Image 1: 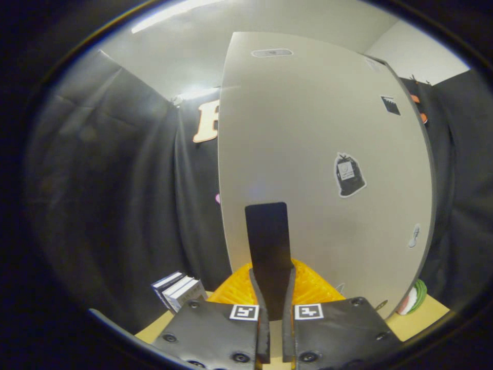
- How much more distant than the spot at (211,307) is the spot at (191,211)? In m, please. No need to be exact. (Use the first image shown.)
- 0.76m.
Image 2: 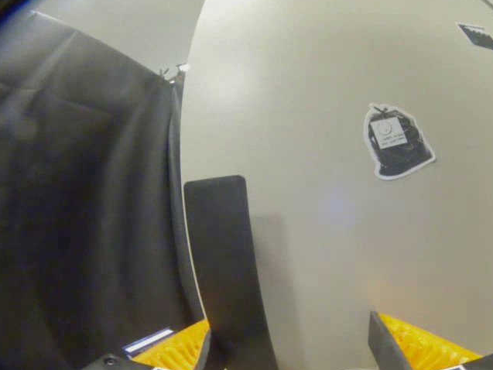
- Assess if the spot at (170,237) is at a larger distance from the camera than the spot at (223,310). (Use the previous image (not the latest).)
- Yes.
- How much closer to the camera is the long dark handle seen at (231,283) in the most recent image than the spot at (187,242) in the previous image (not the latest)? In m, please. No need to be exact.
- 0.69m.
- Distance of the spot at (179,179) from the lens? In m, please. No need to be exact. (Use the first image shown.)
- 0.89m.
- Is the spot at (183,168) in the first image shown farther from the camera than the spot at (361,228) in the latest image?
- Yes.
